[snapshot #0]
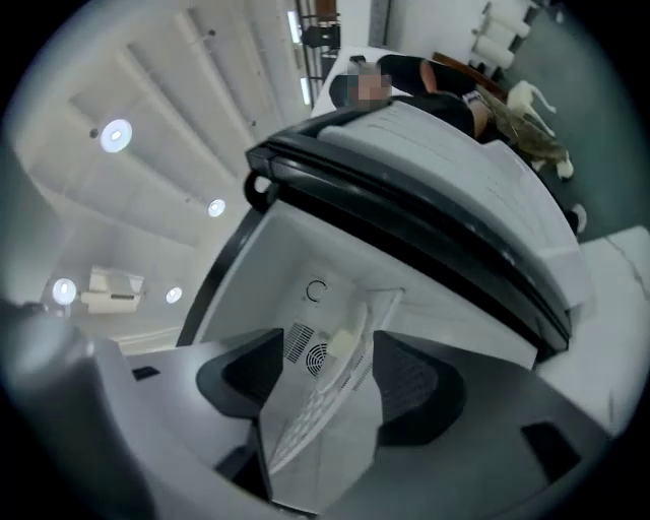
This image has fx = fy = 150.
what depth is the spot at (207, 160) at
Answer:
About 131.7 inches
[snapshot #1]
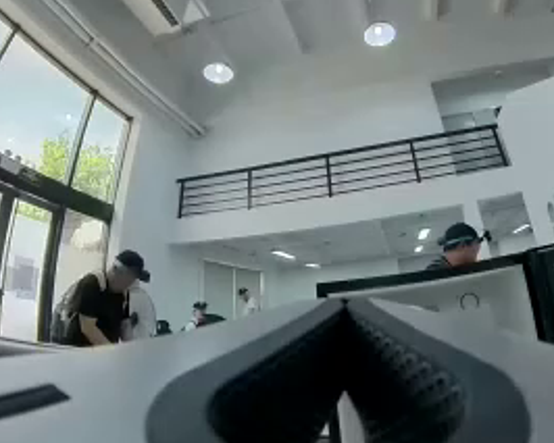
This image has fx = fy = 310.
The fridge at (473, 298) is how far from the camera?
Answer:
About 26.6 inches
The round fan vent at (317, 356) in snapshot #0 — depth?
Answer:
About 11.4 inches
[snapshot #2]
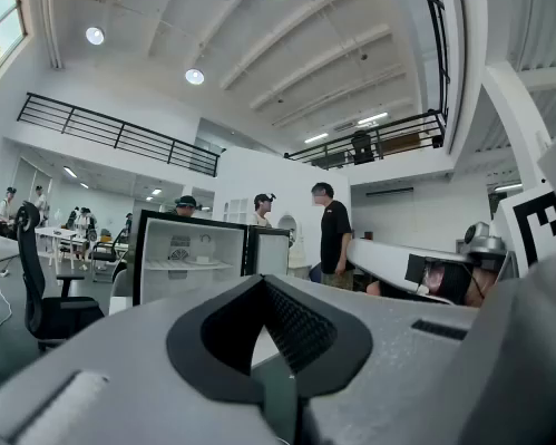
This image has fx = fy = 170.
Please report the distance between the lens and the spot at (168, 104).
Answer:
About 135.5 inches
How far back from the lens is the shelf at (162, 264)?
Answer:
About 21.9 inches
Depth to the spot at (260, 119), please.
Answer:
About 227.5 inches
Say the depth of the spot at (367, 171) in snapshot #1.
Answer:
About 189.6 inches
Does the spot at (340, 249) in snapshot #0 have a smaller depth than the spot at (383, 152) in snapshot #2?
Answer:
Yes
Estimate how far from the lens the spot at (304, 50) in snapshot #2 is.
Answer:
About 124.5 inches
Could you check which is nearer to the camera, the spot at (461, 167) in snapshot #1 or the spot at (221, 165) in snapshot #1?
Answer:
The spot at (461, 167) in snapshot #1
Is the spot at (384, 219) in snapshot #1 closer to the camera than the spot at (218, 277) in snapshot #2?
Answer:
No
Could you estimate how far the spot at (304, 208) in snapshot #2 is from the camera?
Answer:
About 106.0 inches
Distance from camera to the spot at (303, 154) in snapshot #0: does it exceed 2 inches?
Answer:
Yes
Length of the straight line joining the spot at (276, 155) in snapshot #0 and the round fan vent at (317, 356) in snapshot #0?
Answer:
About 13.5 inches
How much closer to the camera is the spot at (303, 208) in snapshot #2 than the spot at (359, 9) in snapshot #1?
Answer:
69.4 inches
